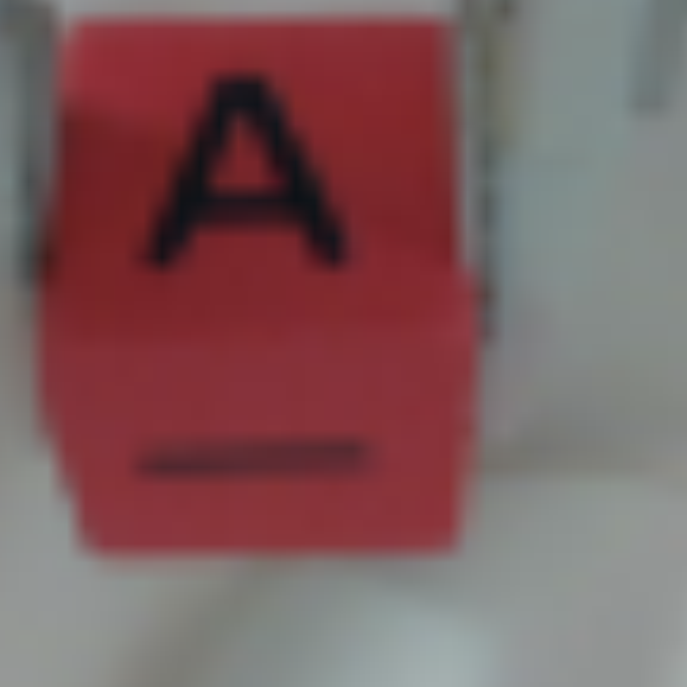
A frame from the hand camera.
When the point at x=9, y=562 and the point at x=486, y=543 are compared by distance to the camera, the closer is the point at x=9, y=562.
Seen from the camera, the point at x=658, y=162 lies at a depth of 268 millimetres.
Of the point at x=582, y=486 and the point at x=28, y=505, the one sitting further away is the point at x=582, y=486.
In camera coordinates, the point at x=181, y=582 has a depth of 296 millimetres.
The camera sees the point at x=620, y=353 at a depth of 297 millimetres.
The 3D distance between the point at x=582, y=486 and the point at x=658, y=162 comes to 66 millimetres.
